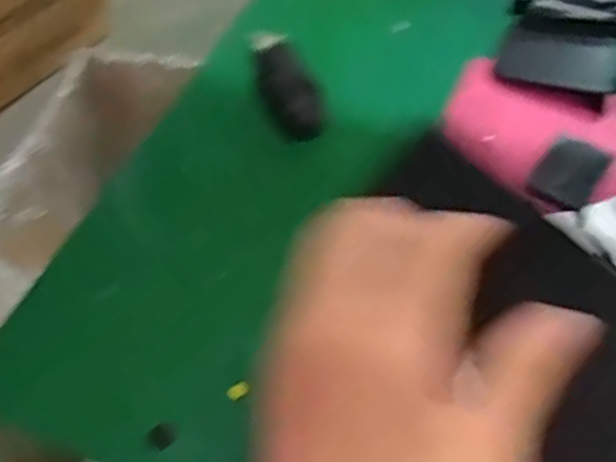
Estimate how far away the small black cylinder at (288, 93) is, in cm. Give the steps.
Edge pixels: (255, 33), (315, 138)
Real size ≈ 7.6 cm
Apparent size = √((315 − 255)² + (138 − 33)²) = 121 px
Focal length ≈ 730 px
Depth = focal length × real size ÷ apparent size = 730 × 7.6 ÷ 121 = 45.9 cm
